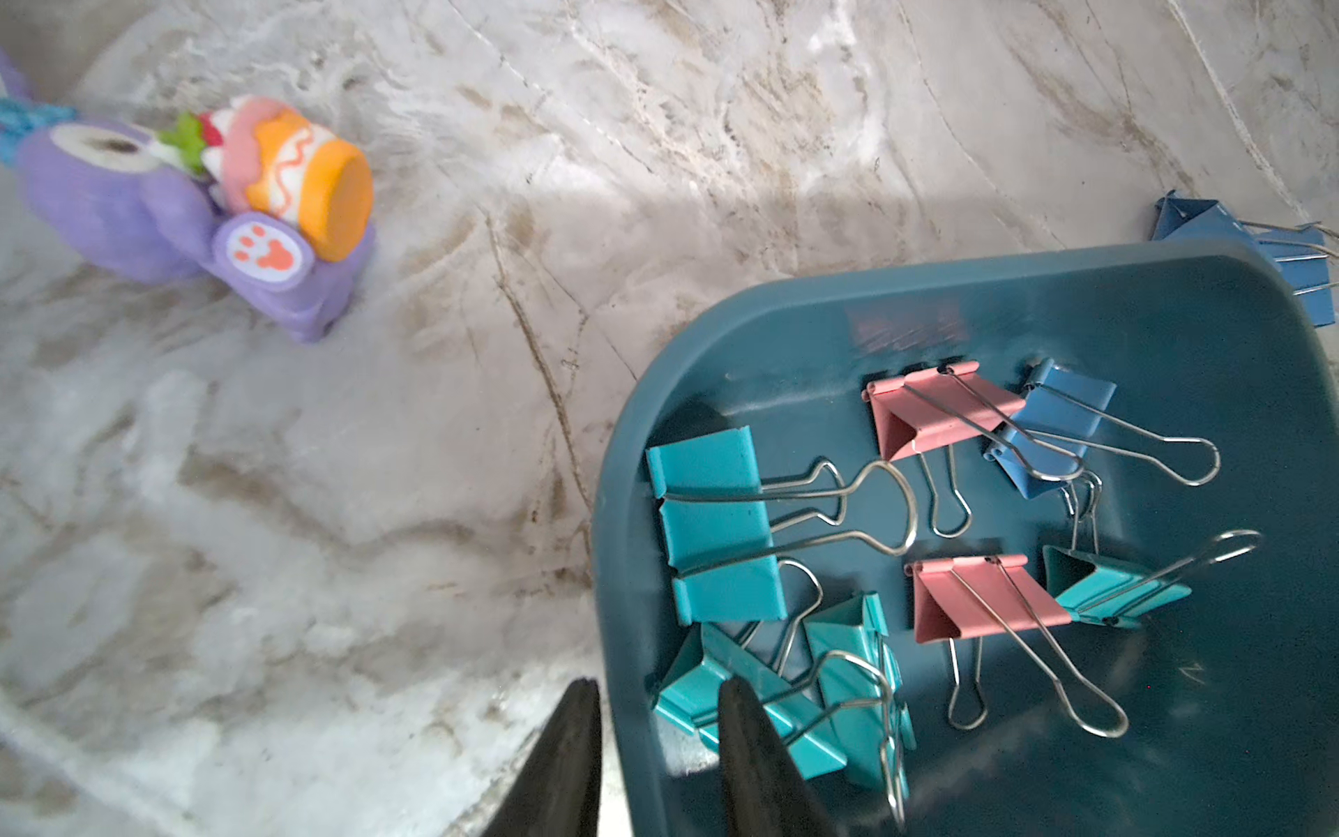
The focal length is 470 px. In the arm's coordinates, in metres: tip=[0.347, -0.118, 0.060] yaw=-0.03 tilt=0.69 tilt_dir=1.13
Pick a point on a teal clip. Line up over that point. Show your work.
Teal clip: pixel (708, 660)
Where the gripper would land: (614, 637)
Gap right in the image ~ 0.021 m
Gap up in the image ~ -0.002 m
Image right, in the arm's axes = (cos(yaw), sin(yaw)) = (cos(-0.03), sin(-0.03)) = (1.000, -0.030)
Image up, in the arm's axes = (-sin(yaw), cos(yaw)) = (0.030, 1.000)
Move = gap right * image right + gap up * image up = 0.021 * (1.000, -0.030) + (-0.002) * (0.030, 1.000) = (0.021, -0.003) m
Goal = tip + move = (0.347, -0.118) + (0.021, -0.003) = (0.368, -0.121) m
Length of the move = sqrt(0.021**2 + (-0.003)**2) = 0.021 m
Lined up already (within 0.02 m)? 0.021 >= 0.02, so no
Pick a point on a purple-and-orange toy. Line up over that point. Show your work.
Purple-and-orange toy: pixel (239, 196)
Where the gripper would land: (614, 637)
Gap right in the image ~ -0.085 m
Gap up in the image ~ 0.094 m
Image right, in the arm's axes = (cos(yaw), sin(yaw)) = (cos(-0.03), sin(-0.03)) = (1.000, -0.030)
Image up, in the arm's axes = (-sin(yaw), cos(yaw)) = (0.030, 1.000)
Move = gap right * image right + gap up * image up = -0.085 * (1.000, -0.030) + 0.094 * (0.030, 1.000) = (-0.082, 0.097) m
Goal = tip + move = (0.347, -0.118) + (-0.082, 0.097) = (0.265, -0.021) m
Length of the move = sqrt((-0.082)**2 + 0.097**2) = 0.127 m
Lined up already (within 0.02 m)? 0.127 >= 0.02, so no
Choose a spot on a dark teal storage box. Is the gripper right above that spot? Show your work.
Dark teal storage box: pixel (1178, 321)
Where the gripper would land: (614, 637)
Gap right in the image ~ 0.185 m
Gap up in the image ~ 0.095 m
Image right, in the arm's axes = (cos(yaw), sin(yaw)) = (cos(-0.03), sin(-0.03)) = (1.000, -0.030)
Image up, in the arm's axes = (-sin(yaw), cos(yaw)) = (0.030, 1.000)
Move = gap right * image right + gap up * image up = 0.185 * (1.000, -0.030) + 0.095 * (0.030, 1.000) = (0.188, 0.089) m
Goal = tip + move = (0.347, -0.118) + (0.188, 0.089) = (0.535, -0.029) m
Length of the move = sqrt(0.188**2 + 0.089**2) = 0.208 m
Lined up (within 0.02 m)? 0.208 >= 0.02, so no
